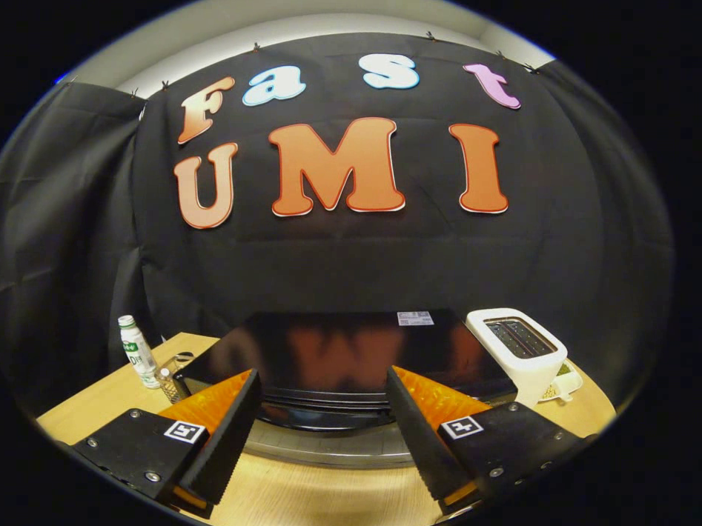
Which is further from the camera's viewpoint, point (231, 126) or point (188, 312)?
point (188, 312)

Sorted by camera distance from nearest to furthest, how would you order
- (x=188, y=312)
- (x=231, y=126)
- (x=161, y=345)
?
(x=161, y=345)
(x=231, y=126)
(x=188, y=312)

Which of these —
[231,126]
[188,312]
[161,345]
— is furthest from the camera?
[188,312]

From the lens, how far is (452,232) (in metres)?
0.565

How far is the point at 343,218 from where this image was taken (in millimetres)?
592

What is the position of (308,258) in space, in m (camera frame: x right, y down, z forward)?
(-0.110, -0.015, 0.617)

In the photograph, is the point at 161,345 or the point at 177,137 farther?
the point at 177,137

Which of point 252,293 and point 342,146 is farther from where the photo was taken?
point 252,293

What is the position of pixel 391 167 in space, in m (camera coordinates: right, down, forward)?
(0.105, -0.272, 0.560)

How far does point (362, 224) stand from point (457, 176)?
289mm

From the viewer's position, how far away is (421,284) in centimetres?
59.1

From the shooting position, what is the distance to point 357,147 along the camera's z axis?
0.560 metres

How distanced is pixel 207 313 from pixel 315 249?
0.453 meters

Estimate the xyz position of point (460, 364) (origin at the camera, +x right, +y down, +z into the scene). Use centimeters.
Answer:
(10.9, 10.9, 19.9)

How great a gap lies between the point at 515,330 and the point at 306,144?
66.8 cm

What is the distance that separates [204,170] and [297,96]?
0.400 meters

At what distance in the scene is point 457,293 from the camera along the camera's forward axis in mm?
583

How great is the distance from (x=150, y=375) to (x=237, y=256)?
1.458ft

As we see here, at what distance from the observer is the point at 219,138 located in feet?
1.962

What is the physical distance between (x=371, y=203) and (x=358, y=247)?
13.0 centimetres

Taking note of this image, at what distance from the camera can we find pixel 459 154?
20.92 inches

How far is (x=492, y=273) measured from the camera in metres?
0.566

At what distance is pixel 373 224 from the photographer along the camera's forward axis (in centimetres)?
58.5
